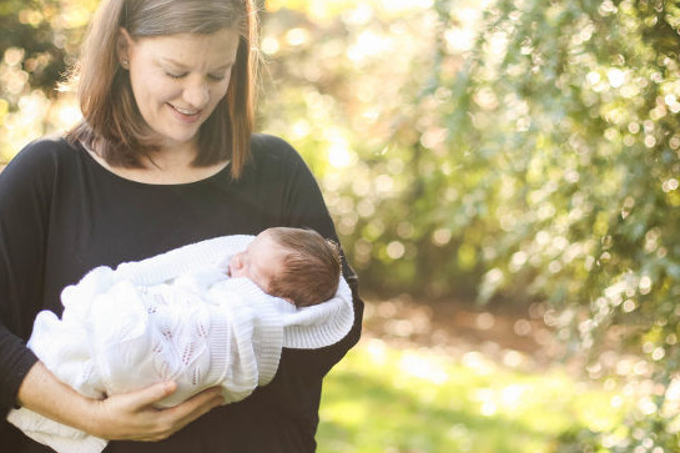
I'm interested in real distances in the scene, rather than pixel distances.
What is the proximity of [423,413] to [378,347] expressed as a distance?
210 cm

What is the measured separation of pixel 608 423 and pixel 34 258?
4361 mm

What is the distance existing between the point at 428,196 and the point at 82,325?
7597mm

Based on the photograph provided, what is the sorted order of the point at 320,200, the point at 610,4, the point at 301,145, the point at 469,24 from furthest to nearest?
1. the point at 301,145
2. the point at 469,24
3. the point at 610,4
4. the point at 320,200

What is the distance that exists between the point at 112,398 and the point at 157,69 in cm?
67

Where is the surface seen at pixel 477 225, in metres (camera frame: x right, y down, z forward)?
(1.48, -0.01, 8.55)

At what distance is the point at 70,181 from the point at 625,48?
187cm

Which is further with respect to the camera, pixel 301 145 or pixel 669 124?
pixel 301 145

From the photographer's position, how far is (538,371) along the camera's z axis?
7144 millimetres

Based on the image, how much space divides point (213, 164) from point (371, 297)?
27.6 ft

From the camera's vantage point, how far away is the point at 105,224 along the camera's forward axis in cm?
163

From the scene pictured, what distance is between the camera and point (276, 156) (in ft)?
6.05

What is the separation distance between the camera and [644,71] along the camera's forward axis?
261 cm

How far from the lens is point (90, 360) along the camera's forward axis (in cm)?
148

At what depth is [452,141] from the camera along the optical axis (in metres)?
3.49

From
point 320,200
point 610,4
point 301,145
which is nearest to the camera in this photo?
point 320,200

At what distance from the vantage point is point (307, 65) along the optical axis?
8470mm

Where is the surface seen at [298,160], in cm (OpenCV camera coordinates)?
(-10, -16, 187)

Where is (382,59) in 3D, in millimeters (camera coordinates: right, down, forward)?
(509, -2004, 9497)

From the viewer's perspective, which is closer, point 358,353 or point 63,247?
point 63,247

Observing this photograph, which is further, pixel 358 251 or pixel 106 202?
pixel 358 251

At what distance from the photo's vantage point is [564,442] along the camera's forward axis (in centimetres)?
372

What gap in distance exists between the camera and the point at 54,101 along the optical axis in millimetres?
5329
